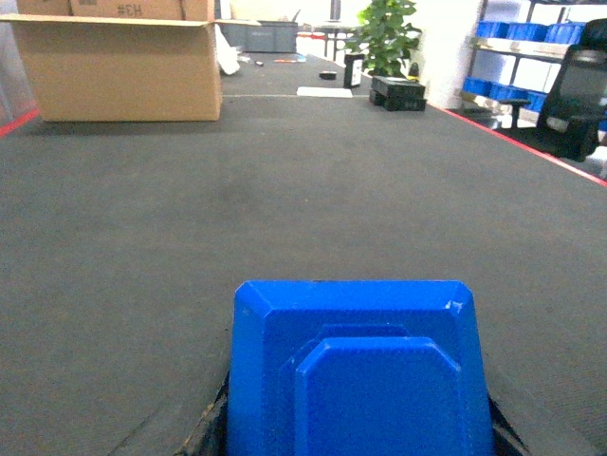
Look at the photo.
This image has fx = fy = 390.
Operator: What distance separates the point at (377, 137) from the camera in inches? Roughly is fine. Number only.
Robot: 40
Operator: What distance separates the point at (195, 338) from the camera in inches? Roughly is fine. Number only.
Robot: 15
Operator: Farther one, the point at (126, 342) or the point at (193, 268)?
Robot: point at (193, 268)
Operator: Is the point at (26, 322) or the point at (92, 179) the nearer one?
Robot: point at (26, 322)
